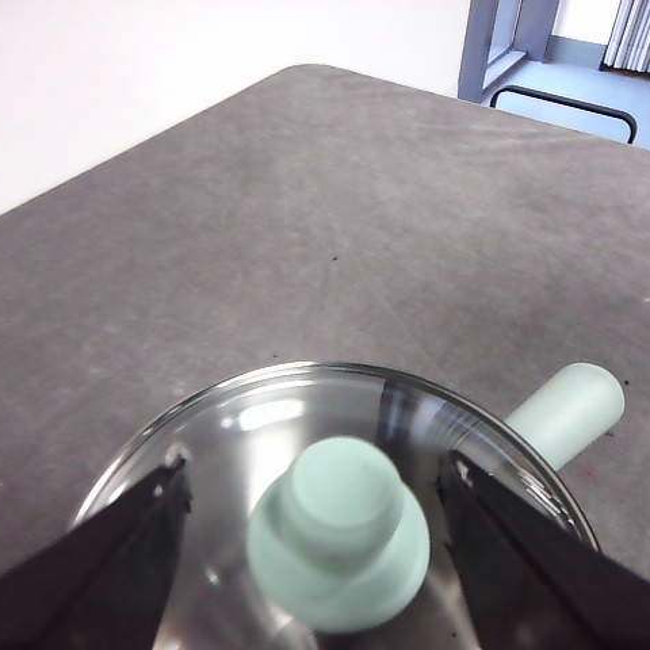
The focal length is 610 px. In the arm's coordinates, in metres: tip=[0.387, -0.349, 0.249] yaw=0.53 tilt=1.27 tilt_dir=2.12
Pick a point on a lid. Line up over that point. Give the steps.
Lid: pixel (337, 532)
Spot straight below the gripper: (329, 601)
Gap right in the picture ≈ 0.003 m
Gap up in the picture ≈ 0.007 m
Picture right, in the arm's axes = (cos(yaw), sin(yaw)) = (cos(0.53), sin(0.53)) = (0.863, 0.506)
Picture up, in the arm's axes = (-sin(yaw), cos(yaw)) = (-0.506, 0.863)
Move = gap right × picture right + gap up × picture up = 0.003 × (0.863, 0.506) + 0.007 × (-0.506, 0.863) = (-0.001, 0.008) m
Goal = tip + move = (0.387, -0.349) + (-0.001, 0.008) = (0.386, -0.341) m
Distance to move = √((-0.001)² + 0.008²) = 0.008 m
Lined up before the move (within 0.02 m)? 0.008 < 0.02, so yes
